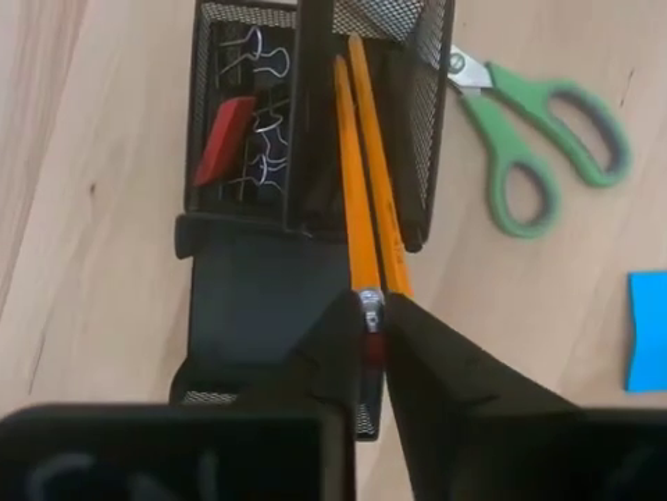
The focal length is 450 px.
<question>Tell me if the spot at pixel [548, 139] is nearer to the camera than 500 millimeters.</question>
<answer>Yes.</answer>
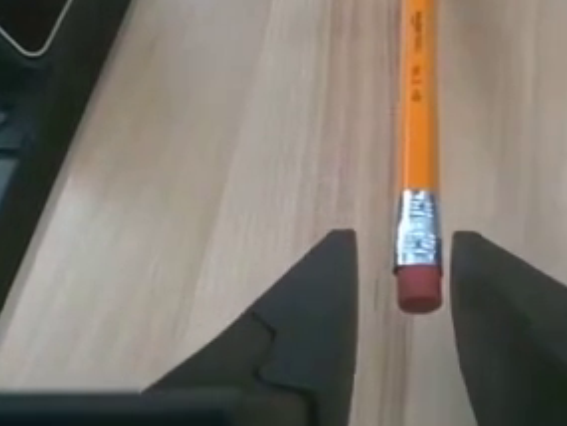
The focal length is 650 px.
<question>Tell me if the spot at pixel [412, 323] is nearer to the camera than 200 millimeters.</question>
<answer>Yes.</answer>
